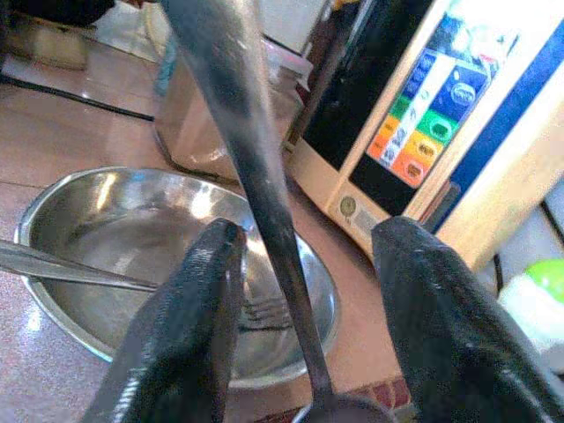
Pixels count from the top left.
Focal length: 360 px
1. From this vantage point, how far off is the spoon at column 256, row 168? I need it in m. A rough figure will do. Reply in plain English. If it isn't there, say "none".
By my estimate, the spoon at column 256, row 168 is 0.06 m from the camera.
